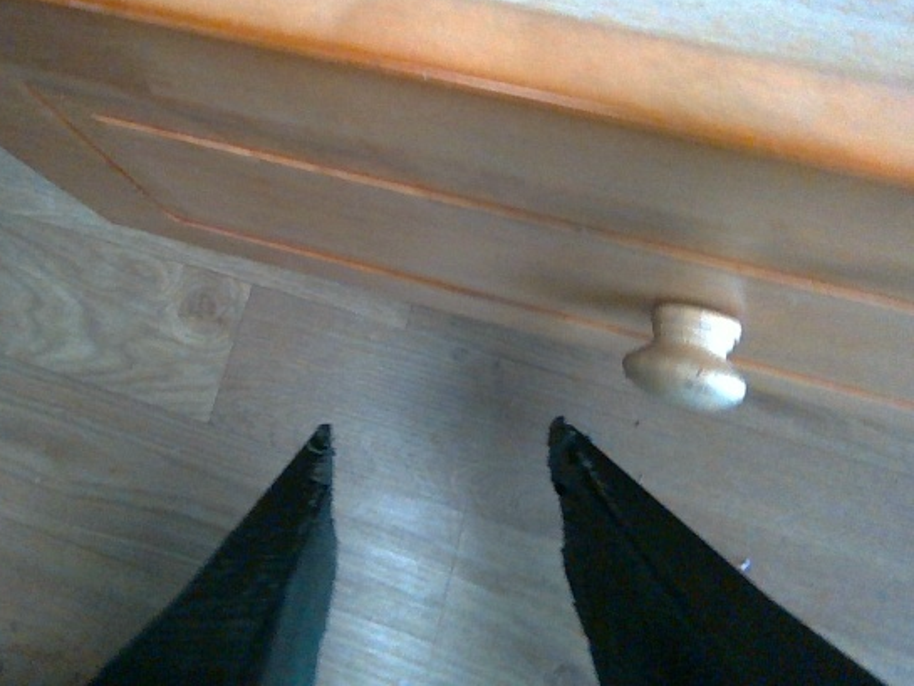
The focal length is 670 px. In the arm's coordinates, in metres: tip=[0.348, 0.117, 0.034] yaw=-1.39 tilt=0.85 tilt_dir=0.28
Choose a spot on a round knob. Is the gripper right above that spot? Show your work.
Round knob: at (688, 356)
Where the gripper would land: (443, 496)
Offset right in the image ~ 0.054 m
Offset up in the image ~ 0.022 m
Image right, in the arm's axes = (cos(yaw), sin(yaw)) = (cos(-1.39), sin(-1.39)) = (0.180, -0.984)
Image up, in the arm's axes = (-sin(yaw), cos(yaw)) = (0.984, 0.180)
Move = offset right * image right + offset up * image up = 0.054 * (0.180, -0.984) + 0.022 * (0.984, 0.180) = (0.031, -0.049) m
Target = tip + move = (0.348, 0.117) + (0.031, -0.049) = (0.379, 0.068) m
Distance to move = sqrt(0.031**2 + (-0.049)**2) = 0.058 m
Lined up (within 0.02 m)? 0.058 >= 0.02, so no
